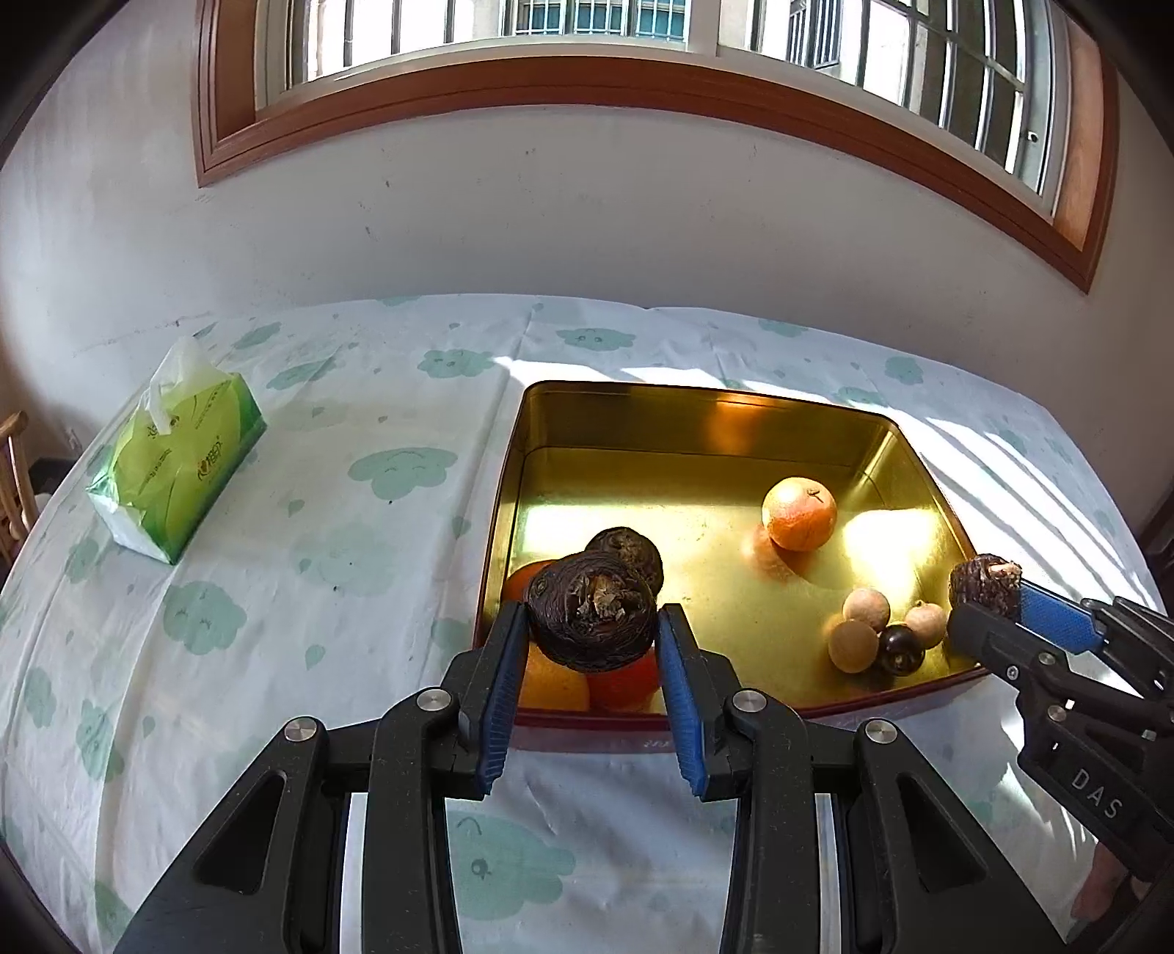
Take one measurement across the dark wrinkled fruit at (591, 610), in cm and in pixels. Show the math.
Actual span ≈ 3.3 cm
Opposite edges: (577, 554), (608, 671)
Apparent span = √((608 - 577)² + (671 - 554)²) = 121 px
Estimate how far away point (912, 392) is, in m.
0.372
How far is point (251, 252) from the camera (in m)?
0.492
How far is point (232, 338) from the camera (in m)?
0.397
